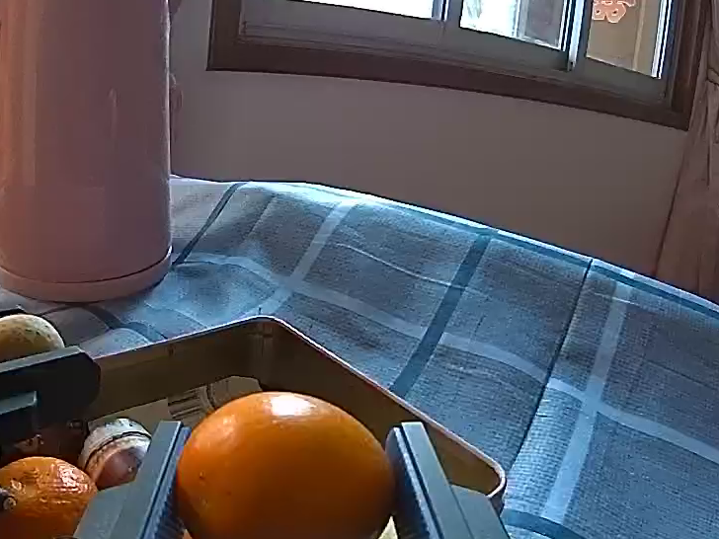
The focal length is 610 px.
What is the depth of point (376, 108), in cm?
131.0
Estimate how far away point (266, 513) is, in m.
0.09
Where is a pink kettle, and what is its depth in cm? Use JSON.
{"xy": [72, 183], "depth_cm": 37.1}
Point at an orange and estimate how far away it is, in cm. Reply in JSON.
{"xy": [280, 486], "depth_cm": 9.1}
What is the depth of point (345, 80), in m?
1.25
